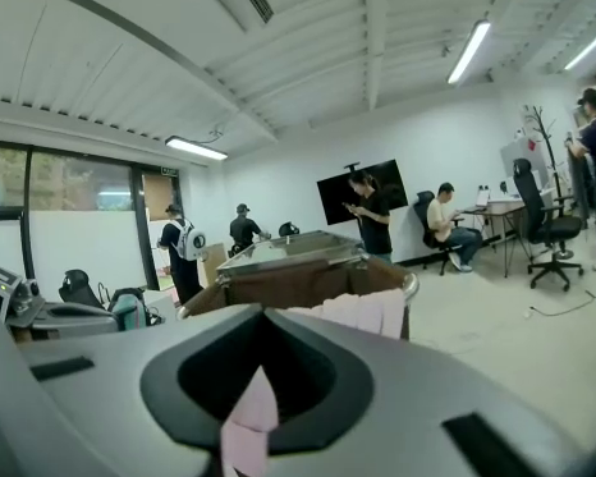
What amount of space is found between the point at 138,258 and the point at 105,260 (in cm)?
53.5

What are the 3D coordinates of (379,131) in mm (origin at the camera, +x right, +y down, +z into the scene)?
(1411, -1712, 2848)

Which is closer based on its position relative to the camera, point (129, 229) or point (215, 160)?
point (129, 229)

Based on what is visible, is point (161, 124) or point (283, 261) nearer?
point (283, 261)

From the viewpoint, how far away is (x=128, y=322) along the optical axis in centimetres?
101.1

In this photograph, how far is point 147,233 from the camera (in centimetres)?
254.1

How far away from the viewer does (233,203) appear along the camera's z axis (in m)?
3.738

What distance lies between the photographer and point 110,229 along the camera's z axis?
2.004m

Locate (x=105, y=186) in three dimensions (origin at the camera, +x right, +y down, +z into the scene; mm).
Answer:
(-2780, -664, 1893)

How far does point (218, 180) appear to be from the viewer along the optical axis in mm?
3626

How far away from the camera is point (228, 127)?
2.619 meters

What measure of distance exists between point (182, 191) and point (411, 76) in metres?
4.431

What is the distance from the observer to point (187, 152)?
2907 millimetres

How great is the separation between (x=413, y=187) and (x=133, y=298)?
12.288ft

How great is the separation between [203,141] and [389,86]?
3276 mm

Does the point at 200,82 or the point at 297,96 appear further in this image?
the point at 297,96

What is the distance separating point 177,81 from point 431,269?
4144 millimetres

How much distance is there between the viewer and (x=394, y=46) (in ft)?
5.099

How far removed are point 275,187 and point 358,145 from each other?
5.405 feet

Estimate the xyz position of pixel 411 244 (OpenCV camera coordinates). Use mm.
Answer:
(1838, 145, 3041)

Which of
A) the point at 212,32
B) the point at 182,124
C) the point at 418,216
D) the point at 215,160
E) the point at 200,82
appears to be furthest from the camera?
the point at 215,160

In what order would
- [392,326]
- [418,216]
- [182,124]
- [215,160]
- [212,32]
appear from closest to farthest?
1. [392,326]
2. [212,32]
3. [182,124]
4. [418,216]
5. [215,160]

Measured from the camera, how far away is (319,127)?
3088mm
